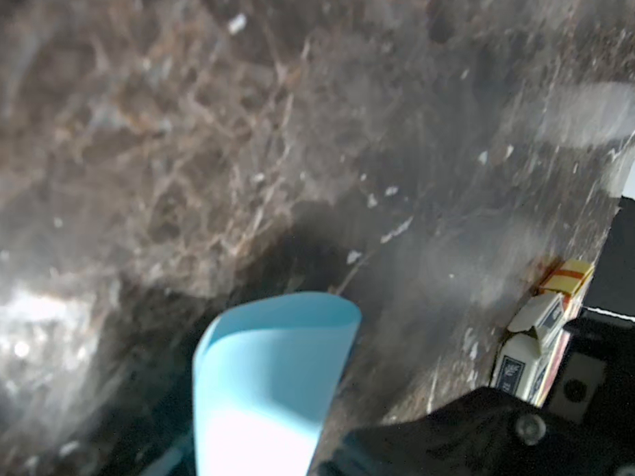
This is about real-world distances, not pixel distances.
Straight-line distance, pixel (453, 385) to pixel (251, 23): 206 millimeters.
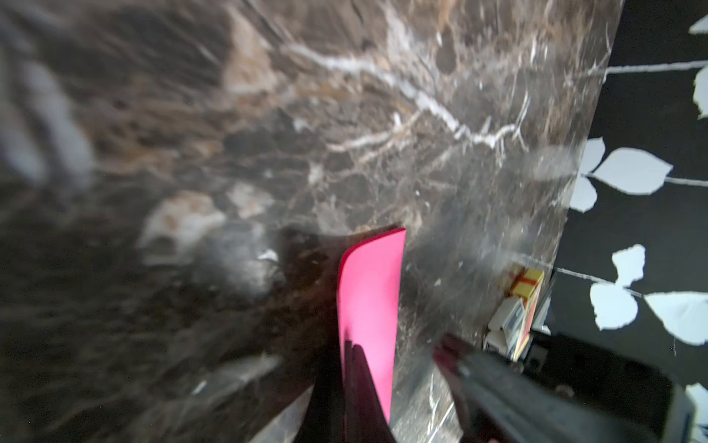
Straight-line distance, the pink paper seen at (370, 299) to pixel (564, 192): 457 millimeters.
